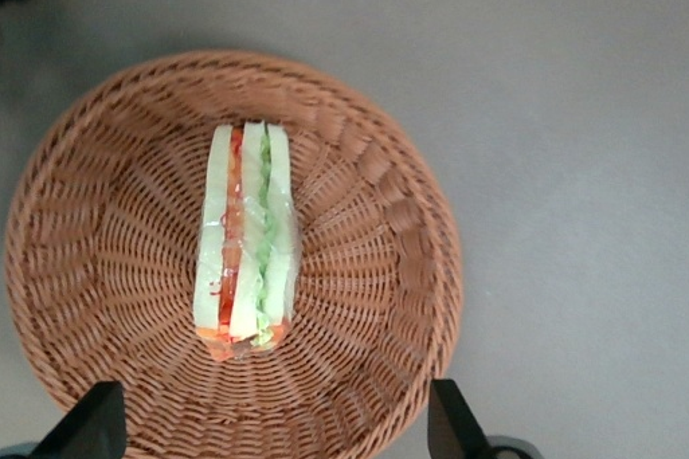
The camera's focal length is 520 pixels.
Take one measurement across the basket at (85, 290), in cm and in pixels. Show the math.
Physical size ≈ 29.0 cm
Edges: (51, 129), (418, 413)
Size in the image = √((418 - 51)² + (413 - 129)²) = 464 px
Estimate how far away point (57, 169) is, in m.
0.323
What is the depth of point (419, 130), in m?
0.359
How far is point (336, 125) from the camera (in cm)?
32.5
